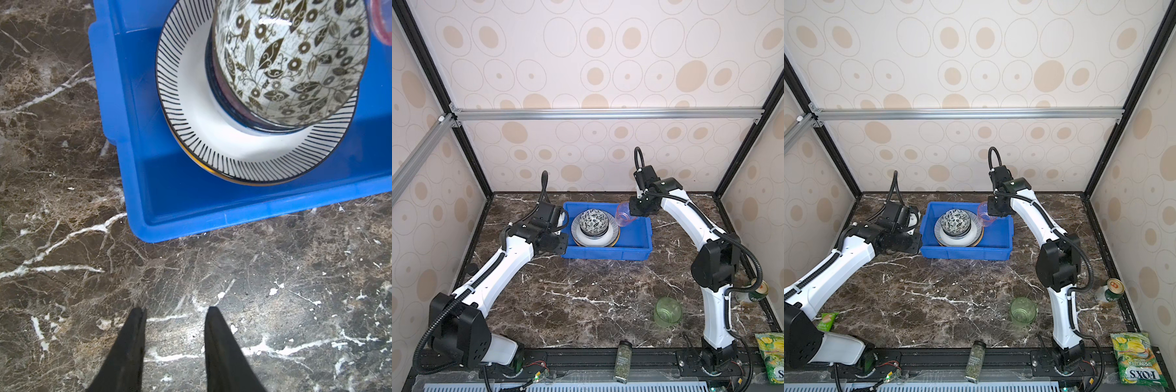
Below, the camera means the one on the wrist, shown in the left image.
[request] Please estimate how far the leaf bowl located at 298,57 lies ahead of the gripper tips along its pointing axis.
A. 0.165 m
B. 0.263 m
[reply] A
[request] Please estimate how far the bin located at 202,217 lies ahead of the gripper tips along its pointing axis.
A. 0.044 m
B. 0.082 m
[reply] B
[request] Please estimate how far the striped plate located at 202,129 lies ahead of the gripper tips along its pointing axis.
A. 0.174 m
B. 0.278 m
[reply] A
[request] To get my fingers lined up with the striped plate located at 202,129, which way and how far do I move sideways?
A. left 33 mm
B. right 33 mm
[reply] B
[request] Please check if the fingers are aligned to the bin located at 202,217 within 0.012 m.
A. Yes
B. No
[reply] B
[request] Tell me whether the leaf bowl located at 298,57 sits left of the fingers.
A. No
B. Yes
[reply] A
